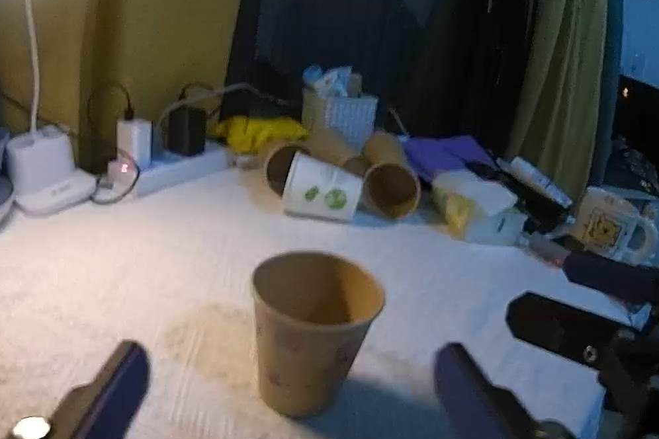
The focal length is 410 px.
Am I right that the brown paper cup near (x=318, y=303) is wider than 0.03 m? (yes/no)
yes
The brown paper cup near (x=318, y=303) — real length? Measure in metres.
0.094 m
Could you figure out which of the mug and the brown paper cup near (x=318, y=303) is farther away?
the mug
